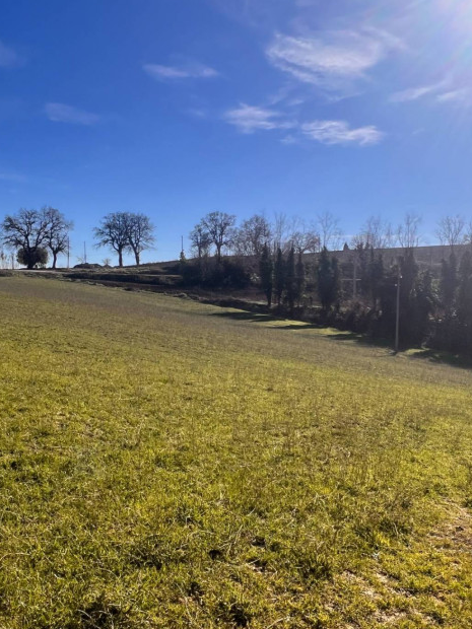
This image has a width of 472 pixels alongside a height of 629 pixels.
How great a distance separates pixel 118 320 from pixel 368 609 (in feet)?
90.9

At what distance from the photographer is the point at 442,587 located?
4.69 m

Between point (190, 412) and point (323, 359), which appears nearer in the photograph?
point (190, 412)

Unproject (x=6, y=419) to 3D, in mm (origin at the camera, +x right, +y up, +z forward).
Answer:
(-4647, -2130, 8002)

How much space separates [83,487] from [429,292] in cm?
5888

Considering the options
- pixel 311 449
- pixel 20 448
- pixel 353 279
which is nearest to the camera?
pixel 20 448

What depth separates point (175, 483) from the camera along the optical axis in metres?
6.46

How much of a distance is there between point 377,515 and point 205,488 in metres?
2.62

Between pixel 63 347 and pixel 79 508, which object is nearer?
pixel 79 508

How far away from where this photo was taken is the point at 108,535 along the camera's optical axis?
482 centimetres

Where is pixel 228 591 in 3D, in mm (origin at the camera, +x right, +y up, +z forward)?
(-80, -2838, 4170)

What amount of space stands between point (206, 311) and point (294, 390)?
41.7m

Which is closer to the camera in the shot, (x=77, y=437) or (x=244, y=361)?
(x=77, y=437)

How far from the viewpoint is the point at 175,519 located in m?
5.39

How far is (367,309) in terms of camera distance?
62331 millimetres

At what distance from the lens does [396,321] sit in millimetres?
51571

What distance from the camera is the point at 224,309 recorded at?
62.9m

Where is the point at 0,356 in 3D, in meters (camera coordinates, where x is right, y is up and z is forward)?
(-7.72, -1.39, 12.90)

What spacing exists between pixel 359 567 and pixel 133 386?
880 centimetres

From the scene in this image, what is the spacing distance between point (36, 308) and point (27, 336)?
12.3 meters

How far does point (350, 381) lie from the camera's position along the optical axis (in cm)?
1906

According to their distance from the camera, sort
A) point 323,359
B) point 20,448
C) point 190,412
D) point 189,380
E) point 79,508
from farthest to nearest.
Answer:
1. point 323,359
2. point 189,380
3. point 190,412
4. point 20,448
5. point 79,508

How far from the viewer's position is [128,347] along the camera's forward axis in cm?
1928
